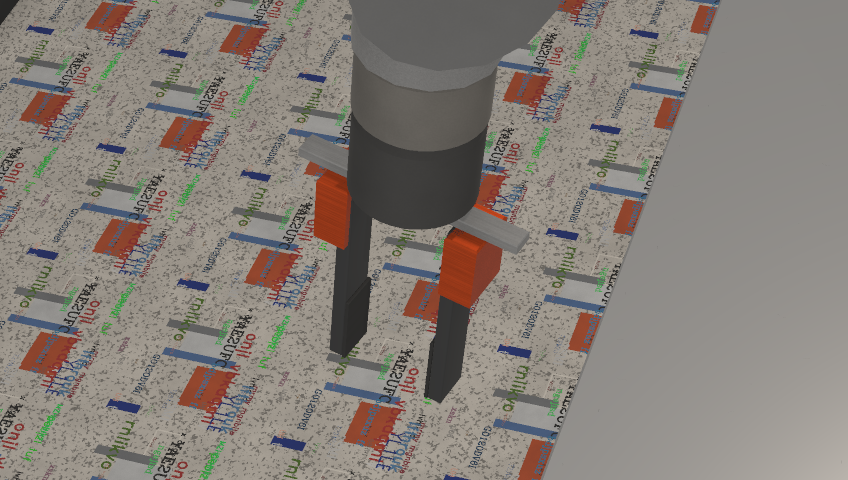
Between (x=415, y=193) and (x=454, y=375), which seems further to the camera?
(x=454, y=375)

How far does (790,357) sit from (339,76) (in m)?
1.755

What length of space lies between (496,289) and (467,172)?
1.795m

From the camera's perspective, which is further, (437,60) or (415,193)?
(415,193)

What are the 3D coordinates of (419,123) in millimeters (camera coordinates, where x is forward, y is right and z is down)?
(939, -2, -53)

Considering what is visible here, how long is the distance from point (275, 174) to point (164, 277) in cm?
24.4

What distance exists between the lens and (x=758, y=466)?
1355mm

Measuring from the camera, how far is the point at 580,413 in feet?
4.580

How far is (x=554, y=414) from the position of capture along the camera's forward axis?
2.602 m

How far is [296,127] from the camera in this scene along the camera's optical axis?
3.026 meters

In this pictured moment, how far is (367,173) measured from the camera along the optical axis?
976mm

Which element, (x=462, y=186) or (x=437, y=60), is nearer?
(x=437, y=60)

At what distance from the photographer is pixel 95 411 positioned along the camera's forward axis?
8.687 ft

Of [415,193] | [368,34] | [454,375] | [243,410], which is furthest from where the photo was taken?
[243,410]

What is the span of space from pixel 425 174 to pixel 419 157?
1.0 centimetres

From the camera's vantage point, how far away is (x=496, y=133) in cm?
299.3

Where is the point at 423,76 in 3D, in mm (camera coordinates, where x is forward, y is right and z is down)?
(917, 0, -72)

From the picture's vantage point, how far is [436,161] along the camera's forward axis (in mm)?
958

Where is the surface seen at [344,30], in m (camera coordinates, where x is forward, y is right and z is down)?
(3.185, -0.122, -0.321)

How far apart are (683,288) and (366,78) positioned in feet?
1.922

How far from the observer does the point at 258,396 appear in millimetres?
2651

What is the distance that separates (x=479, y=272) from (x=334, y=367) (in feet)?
5.519

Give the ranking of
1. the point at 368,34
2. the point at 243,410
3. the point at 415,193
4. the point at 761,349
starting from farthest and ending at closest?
the point at 243,410 → the point at 761,349 → the point at 415,193 → the point at 368,34
